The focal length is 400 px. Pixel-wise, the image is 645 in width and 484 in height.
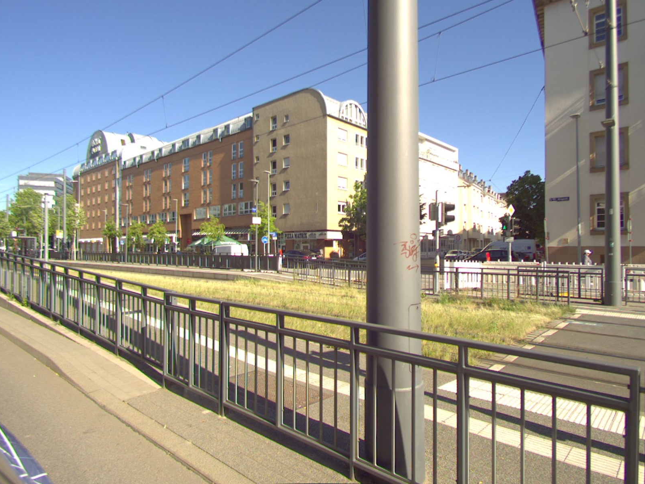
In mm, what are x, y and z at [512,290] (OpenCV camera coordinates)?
(6835, 1674, 14397)

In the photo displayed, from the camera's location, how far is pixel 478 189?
7838 centimetres

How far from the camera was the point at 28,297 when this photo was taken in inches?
326

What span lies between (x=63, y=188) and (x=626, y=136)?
161ft

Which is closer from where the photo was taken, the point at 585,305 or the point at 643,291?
the point at 585,305

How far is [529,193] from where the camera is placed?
52.1m

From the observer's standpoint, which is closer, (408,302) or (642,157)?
(408,302)

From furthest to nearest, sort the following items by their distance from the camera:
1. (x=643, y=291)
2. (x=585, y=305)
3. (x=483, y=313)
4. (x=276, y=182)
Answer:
(x=276, y=182)
(x=643, y=291)
(x=585, y=305)
(x=483, y=313)

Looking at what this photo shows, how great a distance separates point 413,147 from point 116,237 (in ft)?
259

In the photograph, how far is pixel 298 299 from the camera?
11067mm

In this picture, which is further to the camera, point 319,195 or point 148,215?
point 148,215

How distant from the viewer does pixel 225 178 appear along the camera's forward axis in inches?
2292

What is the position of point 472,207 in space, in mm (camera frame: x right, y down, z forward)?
(27732, -6199, 74176)

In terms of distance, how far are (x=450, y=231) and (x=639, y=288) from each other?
193 ft

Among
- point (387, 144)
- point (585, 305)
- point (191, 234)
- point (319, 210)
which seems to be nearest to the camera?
point (387, 144)

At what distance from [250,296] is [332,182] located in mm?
33158

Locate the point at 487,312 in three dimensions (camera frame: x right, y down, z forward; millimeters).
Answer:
(3829, 1590, 9323)

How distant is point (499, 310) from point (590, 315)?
191cm

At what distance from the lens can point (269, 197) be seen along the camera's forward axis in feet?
165

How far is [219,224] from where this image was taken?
193 ft

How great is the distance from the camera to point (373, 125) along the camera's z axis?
2.61 meters

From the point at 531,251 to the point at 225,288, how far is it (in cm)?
3126

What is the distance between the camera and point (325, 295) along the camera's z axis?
12.8 m
